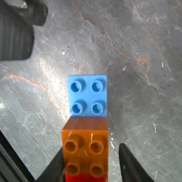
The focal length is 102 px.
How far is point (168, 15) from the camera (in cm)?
13.2
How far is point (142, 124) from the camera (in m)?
0.16
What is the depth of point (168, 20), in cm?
13.3
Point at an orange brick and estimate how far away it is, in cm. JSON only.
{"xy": [85, 141], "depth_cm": 6.9}
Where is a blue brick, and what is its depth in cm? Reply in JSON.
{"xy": [87, 96], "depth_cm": 8.2}
